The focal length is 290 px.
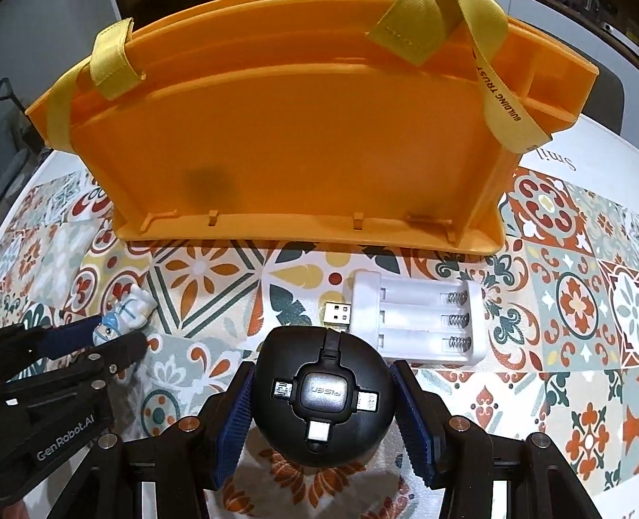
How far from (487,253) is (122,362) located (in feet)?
0.739

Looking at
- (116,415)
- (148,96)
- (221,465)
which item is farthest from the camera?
(116,415)

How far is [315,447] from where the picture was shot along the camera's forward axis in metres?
0.082

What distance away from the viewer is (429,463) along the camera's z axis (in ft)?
0.192

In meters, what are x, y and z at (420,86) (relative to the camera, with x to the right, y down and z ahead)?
(0.036, -0.065, 0.089)

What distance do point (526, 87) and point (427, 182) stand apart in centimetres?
7.6

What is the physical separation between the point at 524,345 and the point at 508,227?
0.307 feet

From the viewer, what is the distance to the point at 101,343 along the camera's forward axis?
5.25 inches

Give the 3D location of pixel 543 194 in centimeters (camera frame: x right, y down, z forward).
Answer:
(20.9, -6.9, 21.1)

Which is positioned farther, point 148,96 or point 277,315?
point 277,315

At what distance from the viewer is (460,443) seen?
0.060 metres

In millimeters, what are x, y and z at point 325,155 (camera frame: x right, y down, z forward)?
(3, -51, 136)

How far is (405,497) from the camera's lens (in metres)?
0.104

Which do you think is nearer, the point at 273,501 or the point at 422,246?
the point at 273,501

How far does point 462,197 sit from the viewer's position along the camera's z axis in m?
0.144

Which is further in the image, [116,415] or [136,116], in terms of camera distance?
[116,415]

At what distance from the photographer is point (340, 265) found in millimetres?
180

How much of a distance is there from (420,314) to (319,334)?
7.2 centimetres

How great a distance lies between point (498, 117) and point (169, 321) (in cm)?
20.2

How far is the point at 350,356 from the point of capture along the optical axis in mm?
99

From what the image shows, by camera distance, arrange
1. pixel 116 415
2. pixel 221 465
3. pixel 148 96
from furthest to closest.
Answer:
pixel 116 415 → pixel 148 96 → pixel 221 465

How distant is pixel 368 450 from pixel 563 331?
161mm

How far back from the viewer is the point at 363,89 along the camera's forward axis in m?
0.096
